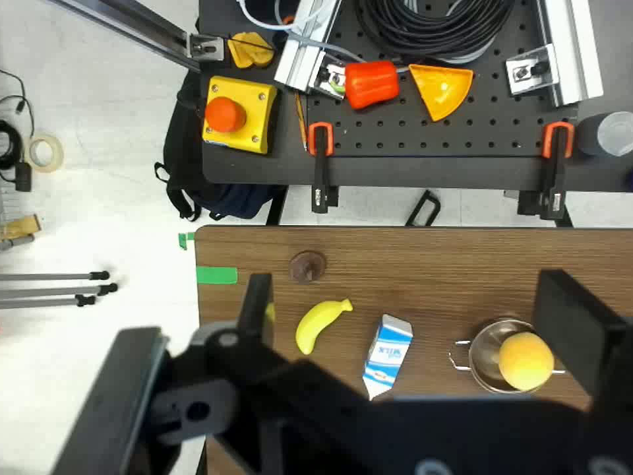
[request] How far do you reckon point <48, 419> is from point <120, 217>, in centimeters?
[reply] 84.0
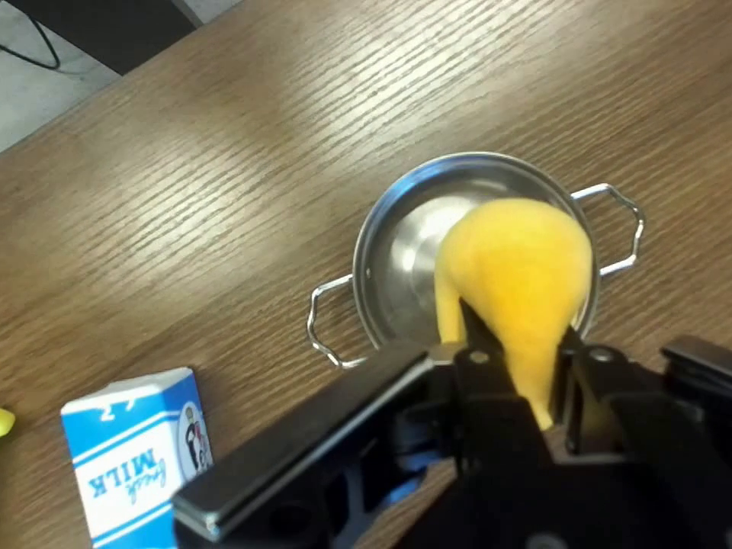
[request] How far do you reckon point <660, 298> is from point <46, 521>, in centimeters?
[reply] 29.8
